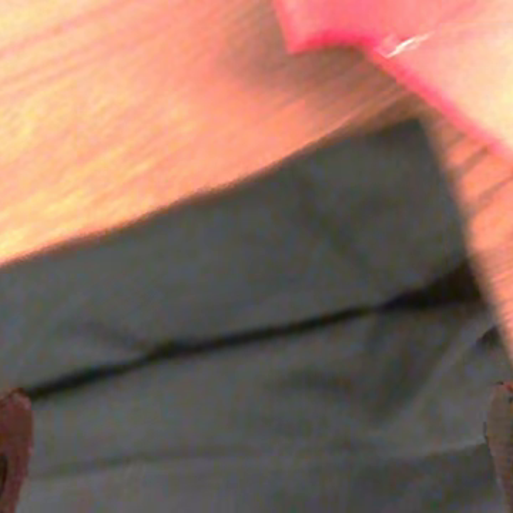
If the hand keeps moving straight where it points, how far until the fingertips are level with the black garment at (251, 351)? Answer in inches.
Estimated 5.8 inches.
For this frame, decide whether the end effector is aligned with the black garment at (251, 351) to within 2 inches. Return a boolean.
False
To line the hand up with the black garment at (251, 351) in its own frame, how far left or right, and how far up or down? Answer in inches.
It's 0.1 inches to the left and 3.5 inches down in the gripper's frame.
